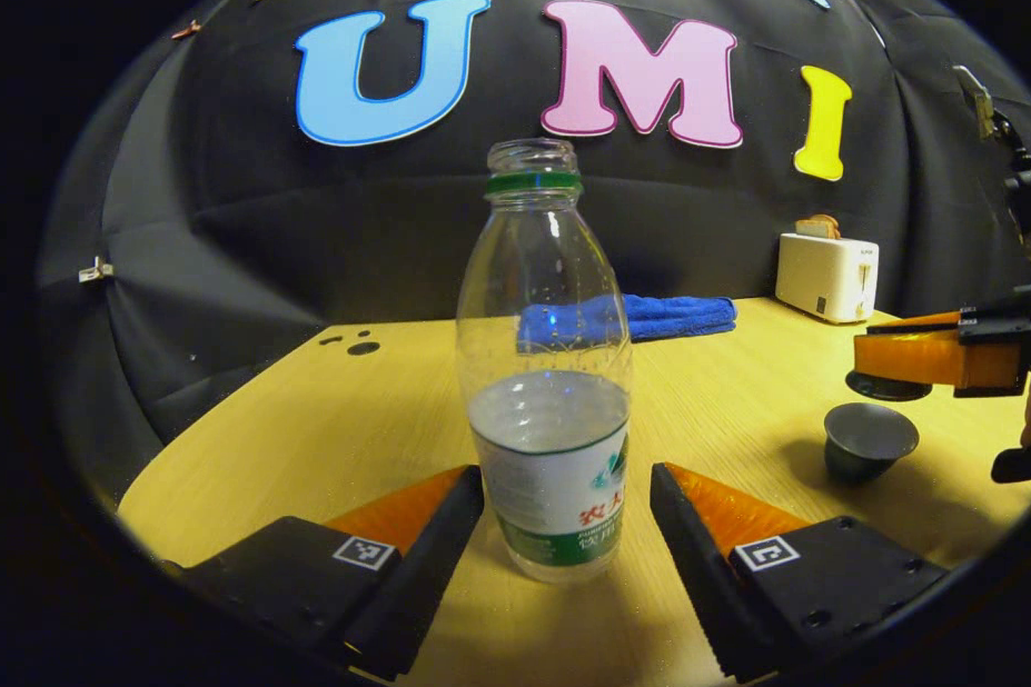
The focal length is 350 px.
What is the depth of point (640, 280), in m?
0.58
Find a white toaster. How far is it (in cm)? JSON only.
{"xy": [828, 269], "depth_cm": 49.2}
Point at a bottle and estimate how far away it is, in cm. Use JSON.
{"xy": [541, 321], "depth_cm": 9.9}
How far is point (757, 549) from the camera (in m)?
0.07
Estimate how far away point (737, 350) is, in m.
0.42
